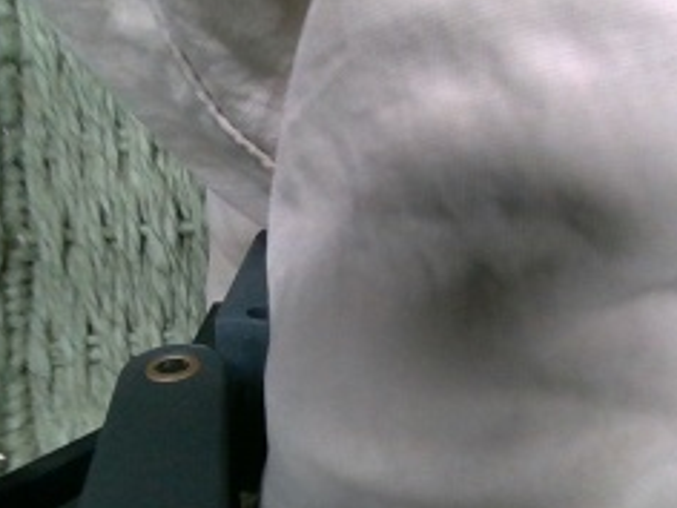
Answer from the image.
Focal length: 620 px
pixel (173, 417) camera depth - 7 cm
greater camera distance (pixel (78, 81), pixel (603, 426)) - pixel (78, 81)
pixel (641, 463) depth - 5 cm
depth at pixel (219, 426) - 7 cm
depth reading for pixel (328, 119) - 6 cm
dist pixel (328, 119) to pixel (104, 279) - 9 cm
